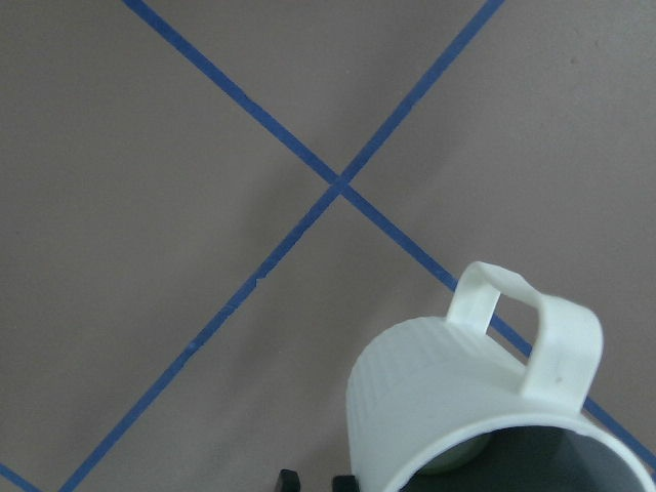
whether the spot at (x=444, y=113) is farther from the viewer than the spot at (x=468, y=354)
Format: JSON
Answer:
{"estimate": true}
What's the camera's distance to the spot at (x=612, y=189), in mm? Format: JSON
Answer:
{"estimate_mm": 376}
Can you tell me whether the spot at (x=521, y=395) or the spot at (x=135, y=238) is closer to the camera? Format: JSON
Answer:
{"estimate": "spot at (x=521, y=395)"}
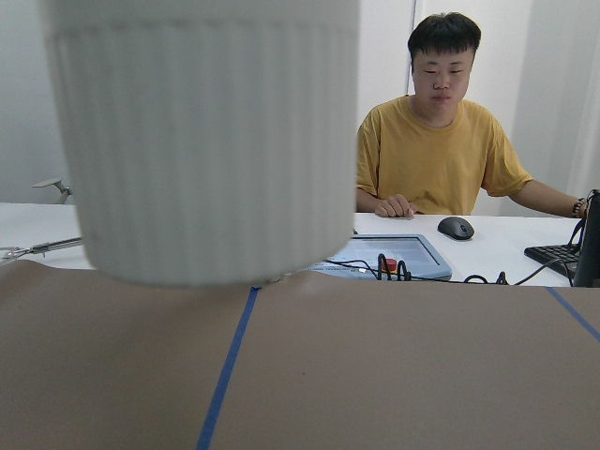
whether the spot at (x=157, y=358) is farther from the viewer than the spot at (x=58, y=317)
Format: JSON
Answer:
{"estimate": false}
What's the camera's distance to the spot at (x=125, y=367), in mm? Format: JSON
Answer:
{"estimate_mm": 420}
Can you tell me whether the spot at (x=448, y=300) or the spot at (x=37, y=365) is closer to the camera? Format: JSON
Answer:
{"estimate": "spot at (x=37, y=365)"}
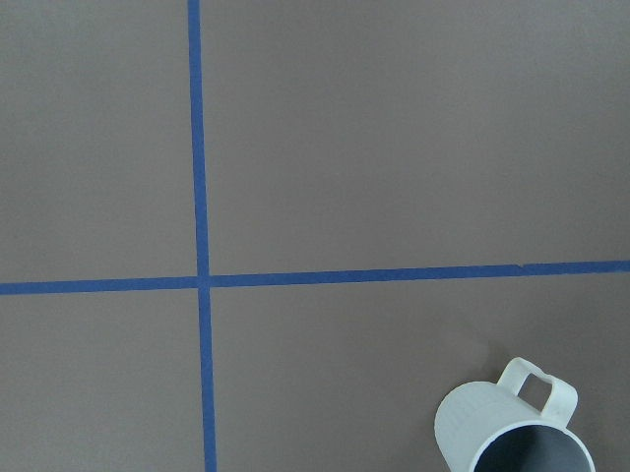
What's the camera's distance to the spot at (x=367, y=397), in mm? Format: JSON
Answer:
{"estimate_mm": 387}
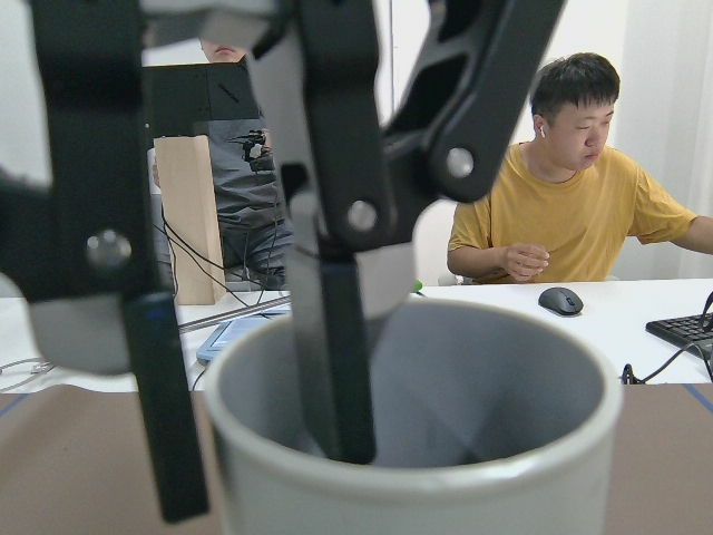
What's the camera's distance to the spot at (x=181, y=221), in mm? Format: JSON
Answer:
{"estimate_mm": 1193}
